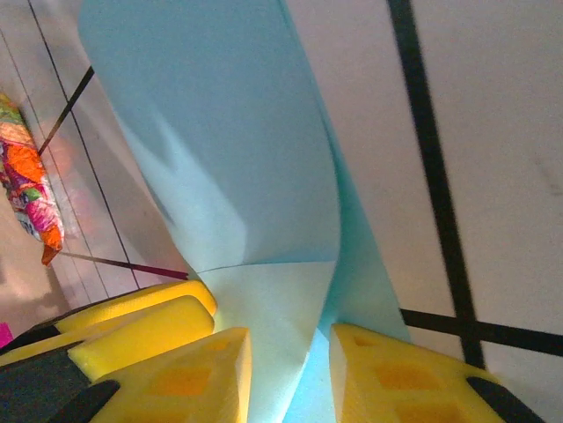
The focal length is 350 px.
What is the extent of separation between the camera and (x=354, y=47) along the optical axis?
63 millimetres

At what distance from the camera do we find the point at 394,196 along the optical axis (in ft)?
0.220

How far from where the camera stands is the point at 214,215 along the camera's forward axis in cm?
11.8

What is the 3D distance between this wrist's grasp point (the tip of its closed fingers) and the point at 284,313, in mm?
13

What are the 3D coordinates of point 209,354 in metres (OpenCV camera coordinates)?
(-0.015, 0.030, 0.074)

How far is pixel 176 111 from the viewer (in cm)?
11.4

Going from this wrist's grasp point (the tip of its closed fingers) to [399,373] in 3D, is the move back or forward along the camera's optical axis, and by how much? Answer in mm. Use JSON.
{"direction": "back", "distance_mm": 26}

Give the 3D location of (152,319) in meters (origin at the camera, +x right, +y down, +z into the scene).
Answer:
(-0.040, 0.032, 0.106)

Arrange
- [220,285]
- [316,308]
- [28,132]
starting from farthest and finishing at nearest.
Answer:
1. [28,132]
2. [220,285]
3. [316,308]

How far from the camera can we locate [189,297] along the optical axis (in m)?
0.118

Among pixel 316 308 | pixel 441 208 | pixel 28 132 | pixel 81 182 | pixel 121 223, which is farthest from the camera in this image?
pixel 28 132

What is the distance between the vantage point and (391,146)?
0.064 meters

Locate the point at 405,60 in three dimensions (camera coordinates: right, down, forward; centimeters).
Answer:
(2.1, -2.6, 5.7)

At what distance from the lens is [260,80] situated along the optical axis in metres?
0.083

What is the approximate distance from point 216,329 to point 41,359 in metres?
0.065

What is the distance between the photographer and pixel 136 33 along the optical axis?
0.116 meters

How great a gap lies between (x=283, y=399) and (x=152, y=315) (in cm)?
5.6

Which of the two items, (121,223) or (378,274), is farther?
(121,223)

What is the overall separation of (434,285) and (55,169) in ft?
0.998

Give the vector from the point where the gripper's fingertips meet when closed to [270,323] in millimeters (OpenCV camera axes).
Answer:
(-6, 1, 20)

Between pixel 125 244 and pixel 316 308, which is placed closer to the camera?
pixel 316 308

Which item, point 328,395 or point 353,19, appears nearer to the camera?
point 353,19

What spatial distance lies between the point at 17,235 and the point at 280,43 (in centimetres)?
65.2

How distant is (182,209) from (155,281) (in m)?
0.077

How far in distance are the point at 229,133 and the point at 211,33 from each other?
0.026 metres

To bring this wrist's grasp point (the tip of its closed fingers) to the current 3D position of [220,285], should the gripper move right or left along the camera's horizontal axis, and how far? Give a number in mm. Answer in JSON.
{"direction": "left", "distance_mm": 25}

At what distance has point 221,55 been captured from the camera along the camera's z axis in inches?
3.53
